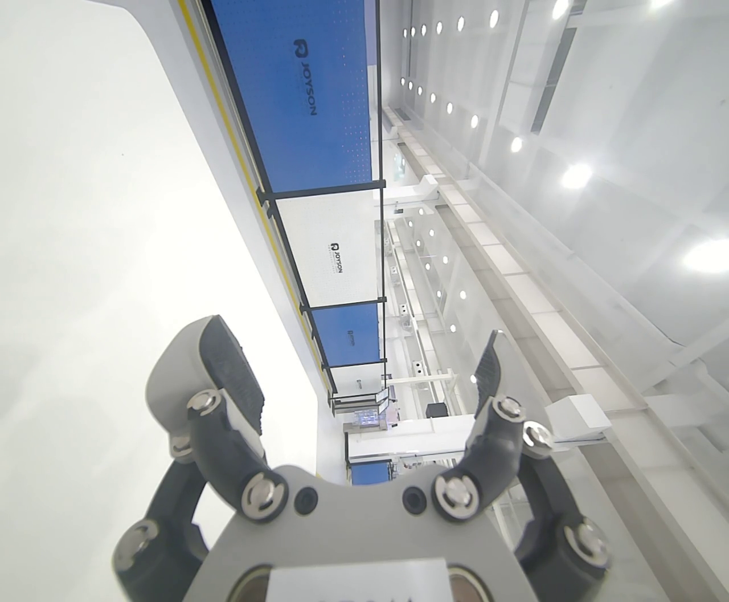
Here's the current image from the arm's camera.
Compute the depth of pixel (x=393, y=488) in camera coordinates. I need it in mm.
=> 62 millimeters.
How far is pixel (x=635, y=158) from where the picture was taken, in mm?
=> 2341 millimeters.
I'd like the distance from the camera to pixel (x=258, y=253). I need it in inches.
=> 76.0 inches.
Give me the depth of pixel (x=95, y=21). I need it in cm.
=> 19.2 centimeters.
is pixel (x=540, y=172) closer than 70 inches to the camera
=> No.
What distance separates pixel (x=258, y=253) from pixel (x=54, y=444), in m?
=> 1.917 meters.
